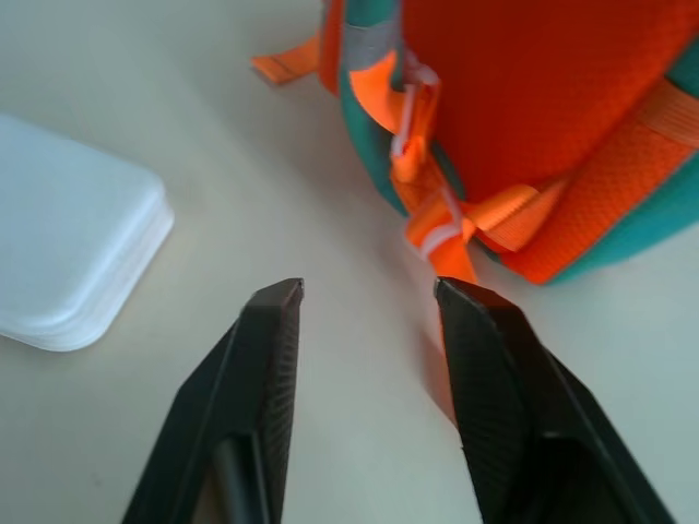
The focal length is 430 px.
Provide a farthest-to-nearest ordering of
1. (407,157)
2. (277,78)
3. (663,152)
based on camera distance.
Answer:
1. (277,78)
2. (407,157)
3. (663,152)

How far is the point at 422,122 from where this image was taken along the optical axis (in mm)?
175

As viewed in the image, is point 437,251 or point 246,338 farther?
point 437,251

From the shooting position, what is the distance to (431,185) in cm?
18.6

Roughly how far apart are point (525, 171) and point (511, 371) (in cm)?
12.3

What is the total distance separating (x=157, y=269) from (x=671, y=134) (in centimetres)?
19.0

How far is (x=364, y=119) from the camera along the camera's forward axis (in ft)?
0.576

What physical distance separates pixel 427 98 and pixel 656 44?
0.081m

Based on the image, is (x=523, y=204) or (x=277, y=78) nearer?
(x=523, y=204)

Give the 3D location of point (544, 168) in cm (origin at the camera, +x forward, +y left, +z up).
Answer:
(15.7, -7.3, 3.4)

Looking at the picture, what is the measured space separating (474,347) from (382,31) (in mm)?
121

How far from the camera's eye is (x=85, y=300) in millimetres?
148

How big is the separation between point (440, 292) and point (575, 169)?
85 mm

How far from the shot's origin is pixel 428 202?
0.597 ft

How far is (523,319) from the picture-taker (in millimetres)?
72

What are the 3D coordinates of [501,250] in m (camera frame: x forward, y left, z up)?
(0.194, -0.071, 0.005)

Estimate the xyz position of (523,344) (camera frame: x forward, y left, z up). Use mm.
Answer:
(67, -28, -13)

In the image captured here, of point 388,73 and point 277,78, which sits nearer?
point 388,73

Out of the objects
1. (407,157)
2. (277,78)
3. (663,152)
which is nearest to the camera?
(663,152)

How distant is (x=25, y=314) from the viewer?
141 mm

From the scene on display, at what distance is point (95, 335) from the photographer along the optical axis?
0.161 meters

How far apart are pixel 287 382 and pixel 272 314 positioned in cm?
1.3

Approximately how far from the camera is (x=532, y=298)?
0.203m
